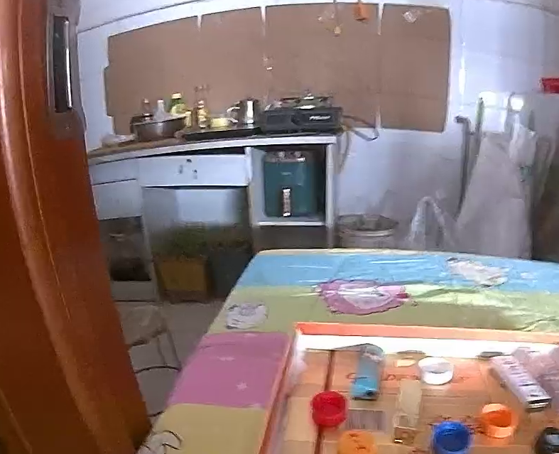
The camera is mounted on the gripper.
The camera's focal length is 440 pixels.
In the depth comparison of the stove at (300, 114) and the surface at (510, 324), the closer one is the surface at (510, 324).
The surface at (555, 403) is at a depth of thirty centimetres.
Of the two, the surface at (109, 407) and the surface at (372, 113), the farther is the surface at (372, 113).
